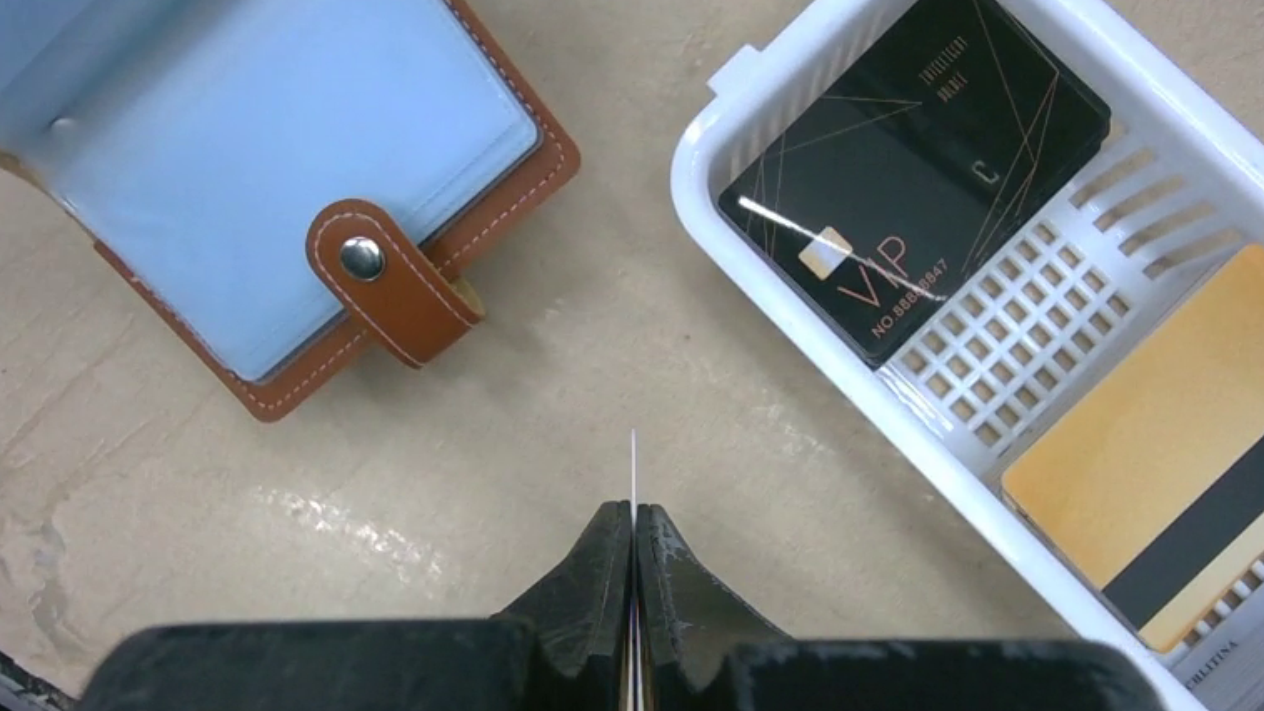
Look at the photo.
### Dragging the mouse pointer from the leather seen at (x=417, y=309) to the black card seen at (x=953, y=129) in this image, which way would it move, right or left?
Right

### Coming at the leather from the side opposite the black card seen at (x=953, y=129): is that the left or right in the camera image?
Left

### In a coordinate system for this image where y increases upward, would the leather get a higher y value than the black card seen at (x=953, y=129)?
No

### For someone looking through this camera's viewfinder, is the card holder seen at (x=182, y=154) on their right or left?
Left

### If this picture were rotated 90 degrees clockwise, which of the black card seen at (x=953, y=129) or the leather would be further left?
The leather

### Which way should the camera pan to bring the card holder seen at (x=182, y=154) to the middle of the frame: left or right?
Left

